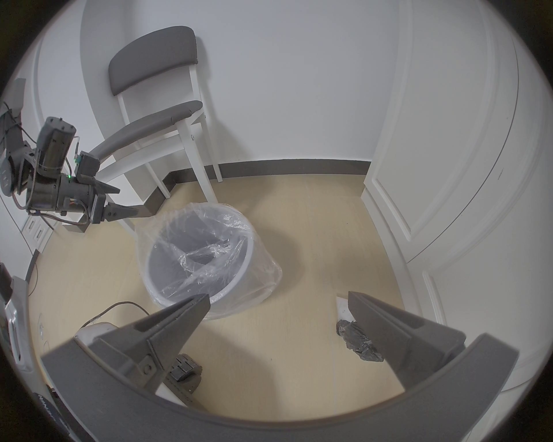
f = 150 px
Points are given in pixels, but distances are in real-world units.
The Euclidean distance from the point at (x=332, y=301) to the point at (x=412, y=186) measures 410 mm.
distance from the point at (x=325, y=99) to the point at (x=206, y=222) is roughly 678 mm
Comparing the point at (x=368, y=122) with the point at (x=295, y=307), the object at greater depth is the point at (x=368, y=122).
